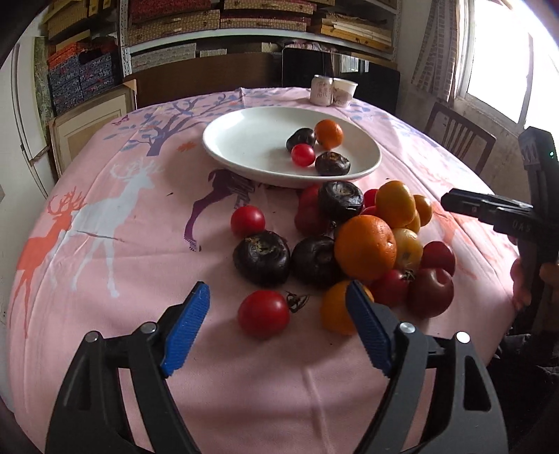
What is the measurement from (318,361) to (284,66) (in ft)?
4.416

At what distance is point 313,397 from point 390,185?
0.169 metres

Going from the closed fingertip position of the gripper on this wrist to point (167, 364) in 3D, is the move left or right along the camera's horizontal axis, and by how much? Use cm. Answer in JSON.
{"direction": "left", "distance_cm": 3.8}

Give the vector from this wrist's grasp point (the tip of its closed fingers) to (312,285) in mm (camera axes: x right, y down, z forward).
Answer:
(27, 7, 25)

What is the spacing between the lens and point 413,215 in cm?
15.9

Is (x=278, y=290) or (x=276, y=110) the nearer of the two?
(x=278, y=290)

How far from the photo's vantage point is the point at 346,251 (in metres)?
0.134

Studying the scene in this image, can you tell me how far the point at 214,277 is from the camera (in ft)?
0.530

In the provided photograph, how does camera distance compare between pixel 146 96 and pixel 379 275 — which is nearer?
pixel 379 275

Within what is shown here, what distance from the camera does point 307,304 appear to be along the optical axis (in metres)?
0.149

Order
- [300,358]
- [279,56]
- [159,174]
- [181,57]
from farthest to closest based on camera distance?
1. [279,56]
2. [181,57]
3. [159,174]
4. [300,358]

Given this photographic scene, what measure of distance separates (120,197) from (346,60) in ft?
4.877

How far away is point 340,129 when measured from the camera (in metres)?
0.279

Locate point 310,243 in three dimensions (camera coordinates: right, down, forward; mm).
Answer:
(25, 10, 161)

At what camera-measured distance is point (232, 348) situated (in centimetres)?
12.3

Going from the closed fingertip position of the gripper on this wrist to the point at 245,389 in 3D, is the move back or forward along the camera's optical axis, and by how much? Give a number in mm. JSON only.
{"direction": "back", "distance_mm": 28}

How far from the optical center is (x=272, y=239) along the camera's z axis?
6.51 inches

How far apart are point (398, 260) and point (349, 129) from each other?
0.275m

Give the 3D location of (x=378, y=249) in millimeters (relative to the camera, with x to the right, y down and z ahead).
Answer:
(64, 12, 126)

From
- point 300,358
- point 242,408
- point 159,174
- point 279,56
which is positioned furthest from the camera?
point 279,56

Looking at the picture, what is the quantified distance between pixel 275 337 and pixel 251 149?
253 mm

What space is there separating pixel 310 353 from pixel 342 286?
0.049 m

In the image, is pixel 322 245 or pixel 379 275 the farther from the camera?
pixel 322 245

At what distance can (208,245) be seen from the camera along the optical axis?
0.601 ft

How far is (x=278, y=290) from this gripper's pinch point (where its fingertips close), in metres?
0.028

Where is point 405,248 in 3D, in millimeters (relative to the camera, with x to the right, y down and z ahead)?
(103, 14, 151)

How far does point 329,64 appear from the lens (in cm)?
101.7
